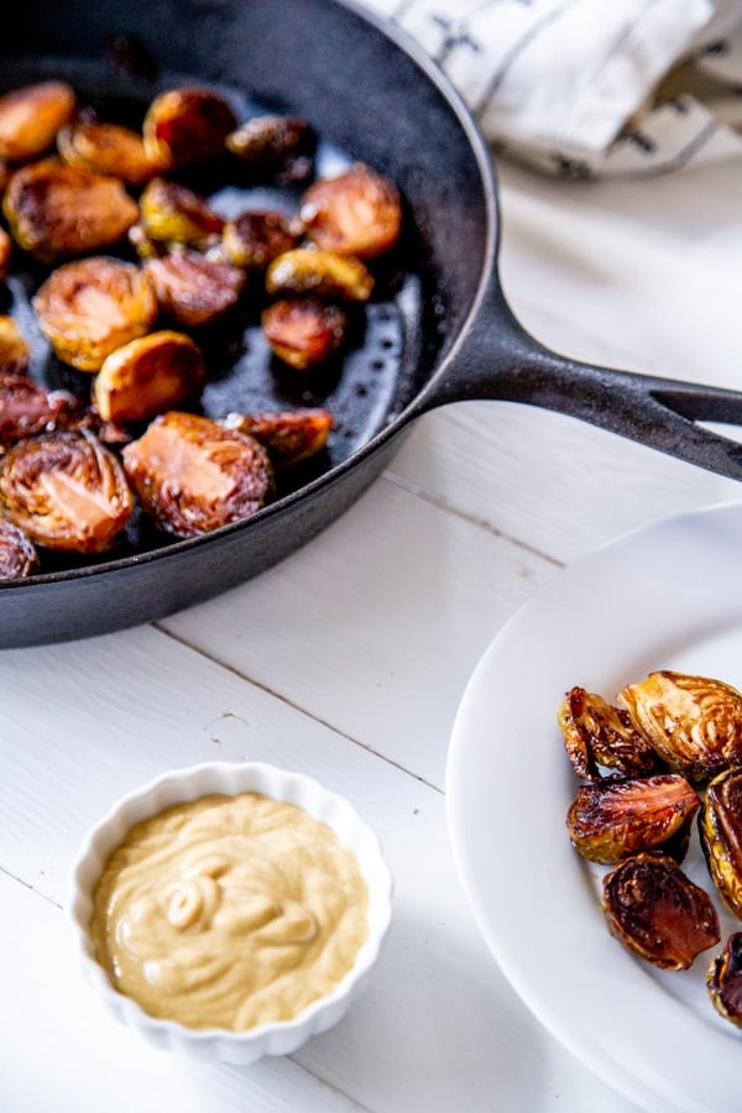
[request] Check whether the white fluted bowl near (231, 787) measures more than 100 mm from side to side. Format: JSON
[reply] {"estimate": false}
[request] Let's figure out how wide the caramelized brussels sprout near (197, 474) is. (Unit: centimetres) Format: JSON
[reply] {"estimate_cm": 3.3}
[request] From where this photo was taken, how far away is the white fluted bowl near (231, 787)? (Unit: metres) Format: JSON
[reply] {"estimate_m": 0.457}
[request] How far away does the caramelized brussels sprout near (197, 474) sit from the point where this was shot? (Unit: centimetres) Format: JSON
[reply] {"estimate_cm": 52.3}
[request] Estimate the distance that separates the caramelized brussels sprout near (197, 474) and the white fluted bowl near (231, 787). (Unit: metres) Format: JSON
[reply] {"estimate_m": 0.104}
